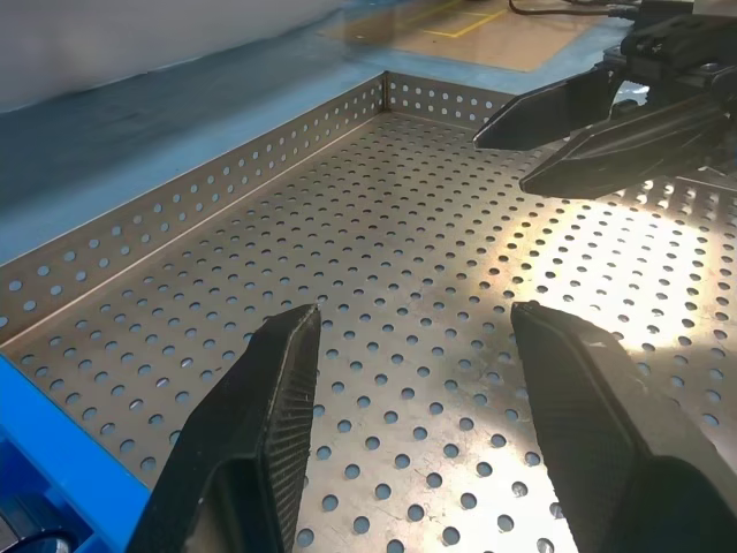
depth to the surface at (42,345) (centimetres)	24.2
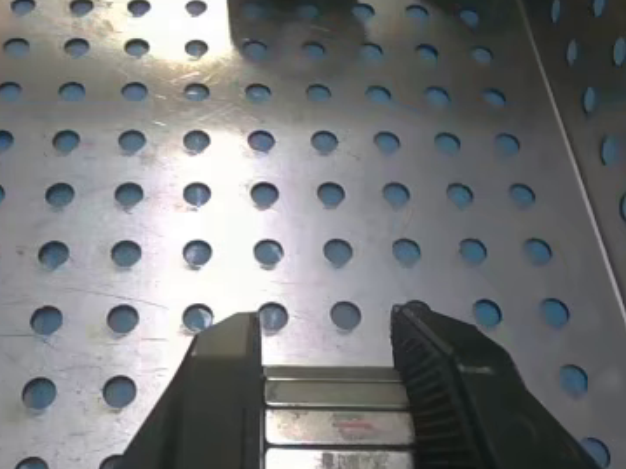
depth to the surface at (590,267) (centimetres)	15.5
